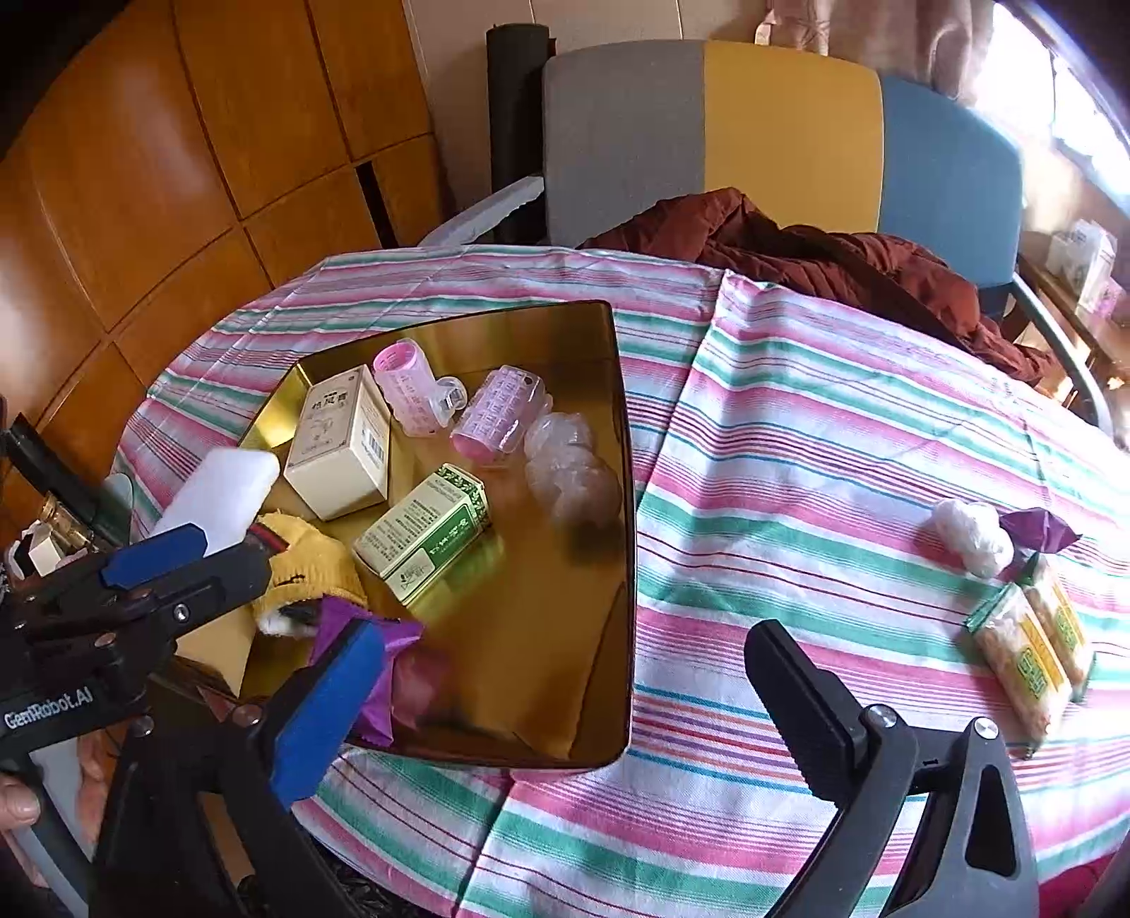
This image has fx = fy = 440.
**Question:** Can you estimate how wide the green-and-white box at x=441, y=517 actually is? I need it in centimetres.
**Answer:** Best guess: 4.1 centimetres.

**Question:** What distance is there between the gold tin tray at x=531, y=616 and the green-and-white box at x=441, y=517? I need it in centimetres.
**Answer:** Estimated: 6.6 centimetres.

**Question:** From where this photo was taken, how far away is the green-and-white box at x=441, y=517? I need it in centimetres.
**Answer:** Roughly 20.8 centimetres from the viewpoint.

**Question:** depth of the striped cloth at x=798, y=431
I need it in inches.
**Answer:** 10.0 inches from the camera.

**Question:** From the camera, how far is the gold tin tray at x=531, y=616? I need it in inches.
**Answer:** The depth is 8.2 inches.

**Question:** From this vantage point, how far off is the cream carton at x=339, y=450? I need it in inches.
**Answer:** About 8.9 inches from the camera.

